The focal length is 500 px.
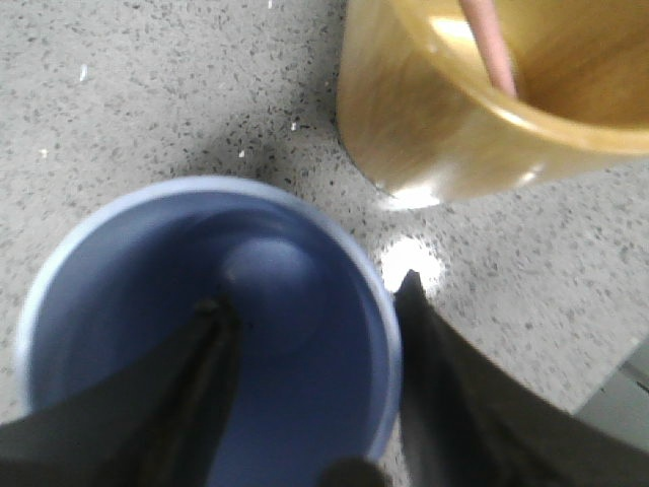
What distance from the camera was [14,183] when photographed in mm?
208

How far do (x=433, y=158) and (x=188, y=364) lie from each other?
7.1cm

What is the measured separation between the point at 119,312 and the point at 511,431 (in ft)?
0.340

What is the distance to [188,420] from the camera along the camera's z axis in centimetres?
8.7

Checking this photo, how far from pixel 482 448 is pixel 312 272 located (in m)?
0.127

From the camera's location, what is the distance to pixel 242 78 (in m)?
0.208

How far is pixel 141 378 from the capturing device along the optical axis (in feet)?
0.271

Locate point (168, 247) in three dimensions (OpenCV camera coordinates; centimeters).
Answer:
(-4.6, 0.8, 14.7)

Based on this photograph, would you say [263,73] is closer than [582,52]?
No

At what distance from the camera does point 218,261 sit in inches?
7.49

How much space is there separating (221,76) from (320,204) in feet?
0.222

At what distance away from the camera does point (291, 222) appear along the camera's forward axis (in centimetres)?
13.7

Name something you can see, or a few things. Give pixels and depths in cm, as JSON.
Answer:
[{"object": "blue cup", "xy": [122, 304], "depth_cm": 13.5}, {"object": "chopstick", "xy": [492, 46], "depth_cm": 10.5}, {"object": "bamboo holder", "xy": [426, 132], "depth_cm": 10.6}]

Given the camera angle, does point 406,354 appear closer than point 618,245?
Yes

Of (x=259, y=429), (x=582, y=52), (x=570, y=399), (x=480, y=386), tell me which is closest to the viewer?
(x=480, y=386)

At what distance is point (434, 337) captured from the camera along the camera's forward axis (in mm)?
97

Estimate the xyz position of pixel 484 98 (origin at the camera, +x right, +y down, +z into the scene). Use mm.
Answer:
(26, -20, 81)

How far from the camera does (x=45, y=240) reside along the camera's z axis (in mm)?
208
